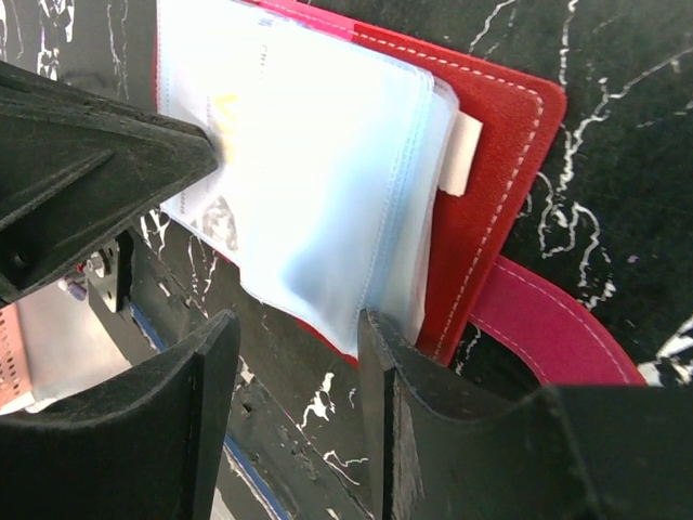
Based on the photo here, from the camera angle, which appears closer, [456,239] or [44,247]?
[456,239]

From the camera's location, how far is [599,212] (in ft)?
0.34

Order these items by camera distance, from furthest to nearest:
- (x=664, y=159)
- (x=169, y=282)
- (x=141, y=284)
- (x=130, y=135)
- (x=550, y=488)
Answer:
(x=141, y=284) > (x=169, y=282) > (x=130, y=135) > (x=664, y=159) > (x=550, y=488)

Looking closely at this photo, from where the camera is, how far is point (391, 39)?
121mm

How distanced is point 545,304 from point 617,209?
0.088 ft

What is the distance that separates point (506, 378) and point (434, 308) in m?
0.03

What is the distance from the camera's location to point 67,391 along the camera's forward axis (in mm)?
520

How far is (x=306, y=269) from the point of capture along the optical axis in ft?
0.52

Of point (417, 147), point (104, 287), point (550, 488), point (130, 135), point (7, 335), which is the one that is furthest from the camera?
point (7, 335)

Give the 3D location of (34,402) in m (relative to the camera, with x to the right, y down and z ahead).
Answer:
(-0.480, 0.218, 0.686)

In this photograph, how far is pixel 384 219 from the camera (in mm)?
131

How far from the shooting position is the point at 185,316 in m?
0.26

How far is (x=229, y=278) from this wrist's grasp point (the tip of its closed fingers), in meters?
0.07

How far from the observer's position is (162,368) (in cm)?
9.1

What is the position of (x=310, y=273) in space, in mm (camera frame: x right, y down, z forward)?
(-12, 5, 158)

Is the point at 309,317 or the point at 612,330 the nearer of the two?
the point at 612,330

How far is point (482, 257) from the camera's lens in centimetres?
12.0

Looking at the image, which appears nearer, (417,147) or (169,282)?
(417,147)

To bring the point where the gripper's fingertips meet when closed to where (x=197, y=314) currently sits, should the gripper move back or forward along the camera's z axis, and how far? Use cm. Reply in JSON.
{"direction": "forward", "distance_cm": 9.7}

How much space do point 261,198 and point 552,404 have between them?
141mm

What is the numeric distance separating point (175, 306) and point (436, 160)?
0.20 metres

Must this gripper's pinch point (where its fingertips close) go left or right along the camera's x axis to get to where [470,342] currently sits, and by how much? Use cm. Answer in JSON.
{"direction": "right", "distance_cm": 5.1}

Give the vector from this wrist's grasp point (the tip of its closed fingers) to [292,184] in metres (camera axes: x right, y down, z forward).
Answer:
(-0.001, -0.043, 0.003)

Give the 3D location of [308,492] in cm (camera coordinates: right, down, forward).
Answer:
(-1.9, 11.2, 22.4)

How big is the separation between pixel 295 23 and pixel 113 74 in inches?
5.46

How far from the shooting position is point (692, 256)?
0.310 ft
